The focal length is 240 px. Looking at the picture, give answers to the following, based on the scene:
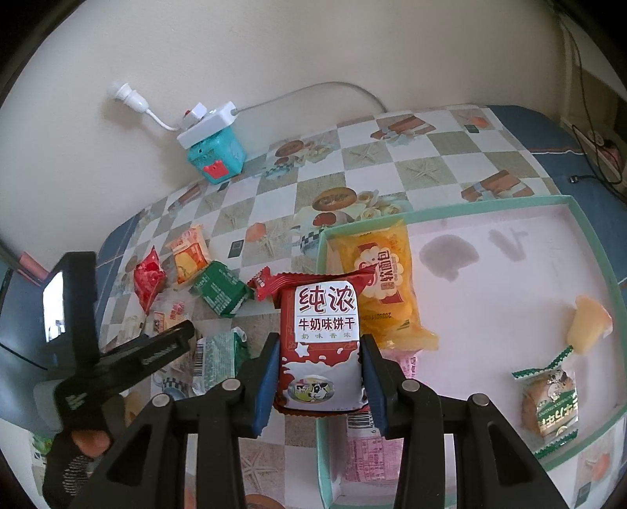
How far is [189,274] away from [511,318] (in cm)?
33.8

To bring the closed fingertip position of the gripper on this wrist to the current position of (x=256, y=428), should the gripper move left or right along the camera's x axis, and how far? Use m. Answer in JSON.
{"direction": "left", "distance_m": 0.020}

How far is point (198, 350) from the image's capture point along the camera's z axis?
0.651 ft

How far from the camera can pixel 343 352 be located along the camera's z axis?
4.13 inches

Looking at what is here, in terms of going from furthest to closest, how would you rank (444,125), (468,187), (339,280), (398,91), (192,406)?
(398,91)
(444,125)
(468,187)
(339,280)
(192,406)

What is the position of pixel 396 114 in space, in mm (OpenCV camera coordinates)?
(133, -274, 325)

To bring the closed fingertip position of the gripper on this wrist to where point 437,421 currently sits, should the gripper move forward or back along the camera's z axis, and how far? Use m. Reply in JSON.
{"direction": "back", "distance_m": 0.073}

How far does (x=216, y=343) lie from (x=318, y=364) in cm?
13.5

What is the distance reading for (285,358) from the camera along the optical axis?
105mm

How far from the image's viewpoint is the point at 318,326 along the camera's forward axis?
11.1cm

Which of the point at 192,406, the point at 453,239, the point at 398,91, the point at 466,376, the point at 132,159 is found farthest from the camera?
the point at 132,159

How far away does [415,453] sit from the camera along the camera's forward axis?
4.6 cm

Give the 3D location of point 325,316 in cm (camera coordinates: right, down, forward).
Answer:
(0.3, 1.9, 11.3)

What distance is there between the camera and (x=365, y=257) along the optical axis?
17.3 centimetres

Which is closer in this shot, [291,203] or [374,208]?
[374,208]

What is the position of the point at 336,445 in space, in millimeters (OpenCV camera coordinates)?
(12, 116, 134)

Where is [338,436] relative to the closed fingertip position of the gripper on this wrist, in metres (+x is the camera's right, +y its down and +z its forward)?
(0.013, 0.071, 0.005)

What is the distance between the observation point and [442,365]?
0.156m

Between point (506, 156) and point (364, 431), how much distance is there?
360mm

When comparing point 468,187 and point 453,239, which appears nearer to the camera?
point 453,239

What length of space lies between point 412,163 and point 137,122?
0.521m

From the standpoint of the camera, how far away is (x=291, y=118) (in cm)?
36.4

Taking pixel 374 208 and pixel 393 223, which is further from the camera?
pixel 374 208

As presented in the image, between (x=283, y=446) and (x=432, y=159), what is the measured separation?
1.170 feet

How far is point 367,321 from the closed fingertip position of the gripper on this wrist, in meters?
0.040

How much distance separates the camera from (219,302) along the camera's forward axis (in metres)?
0.225

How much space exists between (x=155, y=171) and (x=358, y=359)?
1.919 ft
